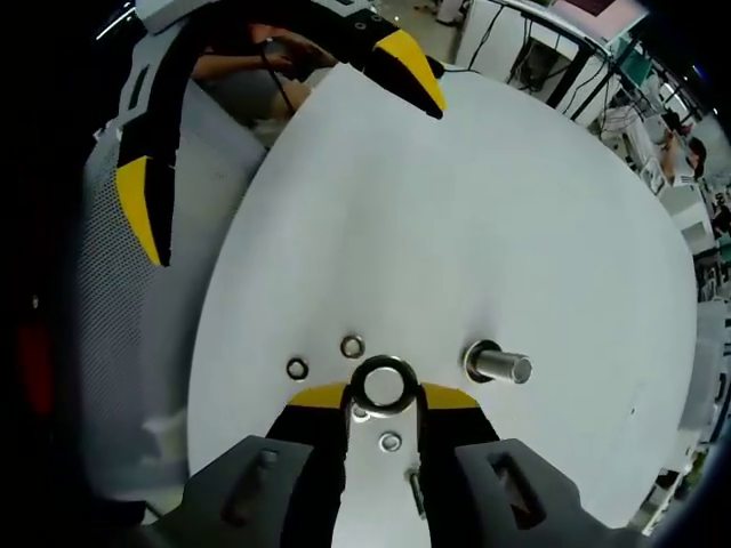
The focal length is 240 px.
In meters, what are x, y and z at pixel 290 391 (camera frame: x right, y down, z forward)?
(-0.068, 0.091, 0.173)

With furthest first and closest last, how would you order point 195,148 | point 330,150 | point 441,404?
1. point 330,150
2. point 195,148
3. point 441,404

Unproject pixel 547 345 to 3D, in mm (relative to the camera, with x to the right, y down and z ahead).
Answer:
(165, 63, 182)

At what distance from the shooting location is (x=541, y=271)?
0.20m

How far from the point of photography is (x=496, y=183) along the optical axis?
8.44 inches

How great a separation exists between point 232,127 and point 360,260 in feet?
0.62

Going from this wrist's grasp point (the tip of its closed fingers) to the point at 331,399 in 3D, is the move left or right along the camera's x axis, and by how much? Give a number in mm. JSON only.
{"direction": "left", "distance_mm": 21}

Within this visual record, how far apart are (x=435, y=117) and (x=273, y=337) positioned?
18.9 centimetres

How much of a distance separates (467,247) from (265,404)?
0.724 feet

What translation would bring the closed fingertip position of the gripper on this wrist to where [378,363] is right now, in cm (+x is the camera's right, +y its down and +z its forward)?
(-0.2, -1.5, 0.2)

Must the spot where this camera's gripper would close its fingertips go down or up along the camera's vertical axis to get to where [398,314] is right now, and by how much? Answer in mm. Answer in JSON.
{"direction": "up", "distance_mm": 34}

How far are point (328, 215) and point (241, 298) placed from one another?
4.16 inches

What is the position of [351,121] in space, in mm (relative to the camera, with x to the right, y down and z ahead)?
(-26, -176, 228)

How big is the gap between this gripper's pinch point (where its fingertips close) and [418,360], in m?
0.06

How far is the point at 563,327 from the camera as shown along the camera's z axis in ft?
0.61

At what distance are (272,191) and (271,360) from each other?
6.11 inches

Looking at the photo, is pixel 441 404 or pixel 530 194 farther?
pixel 530 194

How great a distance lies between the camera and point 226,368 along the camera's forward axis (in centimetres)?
17.5

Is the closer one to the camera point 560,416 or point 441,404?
point 441,404

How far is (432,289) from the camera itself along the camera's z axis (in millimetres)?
191

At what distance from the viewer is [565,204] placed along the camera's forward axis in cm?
21.4

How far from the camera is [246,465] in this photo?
0.04 metres

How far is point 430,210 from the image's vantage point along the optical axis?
0.674ft

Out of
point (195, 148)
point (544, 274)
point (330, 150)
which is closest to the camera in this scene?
point (195, 148)

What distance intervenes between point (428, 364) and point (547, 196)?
0.23 meters

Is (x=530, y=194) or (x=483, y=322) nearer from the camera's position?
(x=483, y=322)

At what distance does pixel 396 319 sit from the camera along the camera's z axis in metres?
0.19
